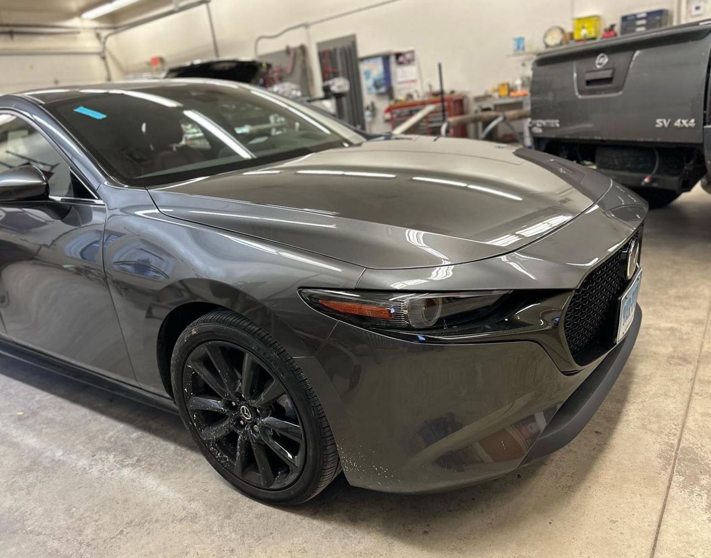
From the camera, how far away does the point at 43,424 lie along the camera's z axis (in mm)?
2131

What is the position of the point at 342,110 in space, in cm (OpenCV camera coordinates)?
(-22, -291, 961)

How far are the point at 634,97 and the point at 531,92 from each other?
2.43 feet

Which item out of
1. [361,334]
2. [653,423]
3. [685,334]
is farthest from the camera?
[685,334]

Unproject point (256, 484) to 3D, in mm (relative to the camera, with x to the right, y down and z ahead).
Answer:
(-271, 562, 1522)

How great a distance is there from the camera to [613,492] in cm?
144

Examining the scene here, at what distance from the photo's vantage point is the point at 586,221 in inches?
55.9

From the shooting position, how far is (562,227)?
136cm

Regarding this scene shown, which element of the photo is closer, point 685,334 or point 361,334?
point 361,334

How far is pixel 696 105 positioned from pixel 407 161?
1.58 meters

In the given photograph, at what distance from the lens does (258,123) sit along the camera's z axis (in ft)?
7.94

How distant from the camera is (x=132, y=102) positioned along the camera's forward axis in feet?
6.95

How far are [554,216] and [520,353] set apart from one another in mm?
427

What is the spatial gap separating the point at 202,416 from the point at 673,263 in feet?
8.39

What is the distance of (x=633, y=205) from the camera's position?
164 cm

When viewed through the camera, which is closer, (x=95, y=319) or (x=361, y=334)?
(x=361, y=334)

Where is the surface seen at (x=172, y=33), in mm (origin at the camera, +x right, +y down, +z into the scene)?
(-4052, -5446, 12328)

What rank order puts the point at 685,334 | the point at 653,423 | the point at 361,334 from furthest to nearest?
the point at 685,334, the point at 653,423, the point at 361,334

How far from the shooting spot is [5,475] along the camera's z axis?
186cm

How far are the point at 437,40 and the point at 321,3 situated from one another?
2446 mm

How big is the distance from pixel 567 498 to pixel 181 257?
1.18 meters

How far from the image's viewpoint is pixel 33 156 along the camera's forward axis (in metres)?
2.05

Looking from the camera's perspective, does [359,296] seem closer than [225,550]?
Yes
